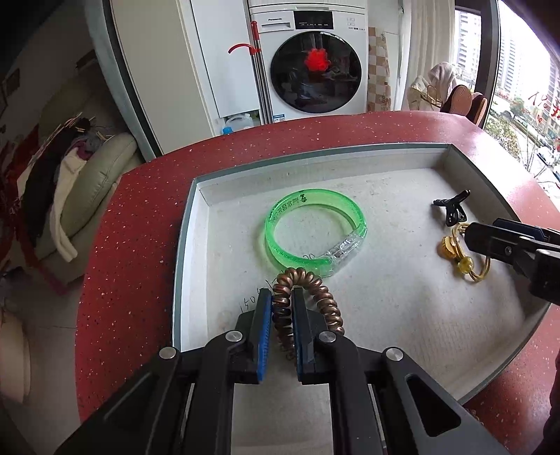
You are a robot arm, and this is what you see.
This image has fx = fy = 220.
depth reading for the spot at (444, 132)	27 cm.
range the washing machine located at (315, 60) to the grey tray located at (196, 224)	111 cm.
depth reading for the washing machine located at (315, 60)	79 cm.
